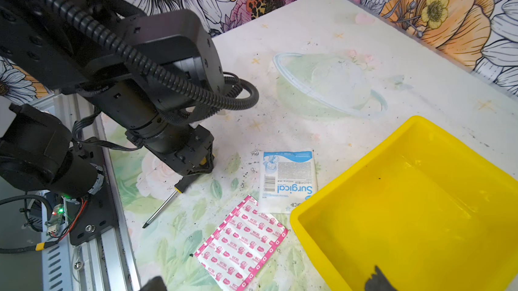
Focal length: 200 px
Q1. Would you need to slide right to line up with the yellow bin located at column 425, row 212?
A1. yes

Q2. Lateral offset, tool tip to the surgical packet located at column 286, row 168 (m)?
A2. It comes to 0.04 m to the right.

Q3. Estimate depth: the yellow bin located at column 425, row 212. Report lengths in m.
A3. It's about 0.30 m away.

